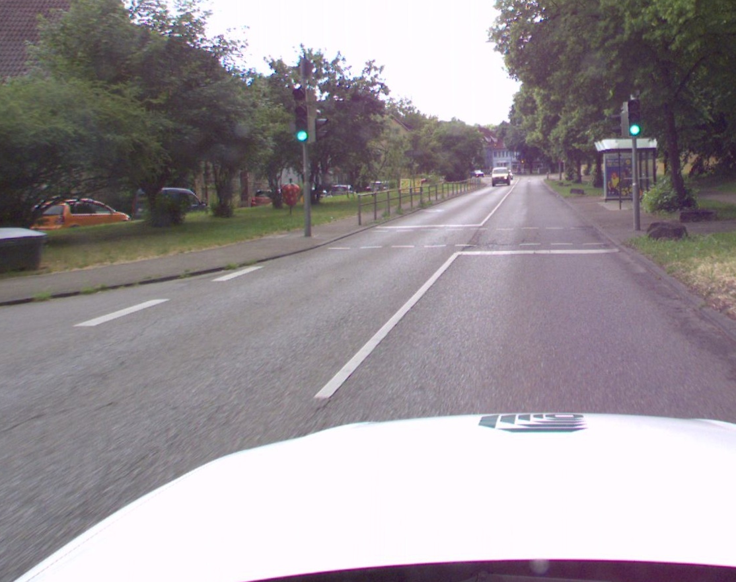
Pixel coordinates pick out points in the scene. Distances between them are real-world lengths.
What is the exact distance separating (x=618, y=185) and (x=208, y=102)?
56.0 ft

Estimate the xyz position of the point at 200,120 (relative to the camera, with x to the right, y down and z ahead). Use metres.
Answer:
(-4.42, -4.65, 18.62)

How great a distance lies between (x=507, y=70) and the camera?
18.9m

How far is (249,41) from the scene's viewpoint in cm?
2043

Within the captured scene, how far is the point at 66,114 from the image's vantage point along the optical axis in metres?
15.7

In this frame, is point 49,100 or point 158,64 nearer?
point 49,100

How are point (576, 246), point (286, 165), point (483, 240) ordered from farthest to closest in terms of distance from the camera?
point (286, 165) > point (483, 240) > point (576, 246)

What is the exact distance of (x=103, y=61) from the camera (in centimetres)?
1902

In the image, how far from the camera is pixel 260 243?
1637cm

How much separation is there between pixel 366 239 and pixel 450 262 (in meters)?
5.52

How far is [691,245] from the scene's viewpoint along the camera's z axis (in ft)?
33.5

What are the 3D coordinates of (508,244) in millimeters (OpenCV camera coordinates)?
(3113, -952, 13901)

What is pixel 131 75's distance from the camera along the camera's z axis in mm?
18981

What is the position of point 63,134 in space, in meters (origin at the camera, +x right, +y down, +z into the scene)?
(-6.13, -3.31, 14.89)

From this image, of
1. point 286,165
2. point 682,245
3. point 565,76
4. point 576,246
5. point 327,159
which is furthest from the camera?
point 327,159

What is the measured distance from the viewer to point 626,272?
923cm

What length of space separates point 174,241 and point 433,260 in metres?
7.39

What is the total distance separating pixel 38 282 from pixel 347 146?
1943 centimetres

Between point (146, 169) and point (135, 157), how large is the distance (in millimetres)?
417

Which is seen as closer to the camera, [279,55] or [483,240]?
[483,240]

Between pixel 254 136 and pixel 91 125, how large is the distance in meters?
5.33

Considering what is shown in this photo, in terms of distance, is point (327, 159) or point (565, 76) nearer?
point (565, 76)

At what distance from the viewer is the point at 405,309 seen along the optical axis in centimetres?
770
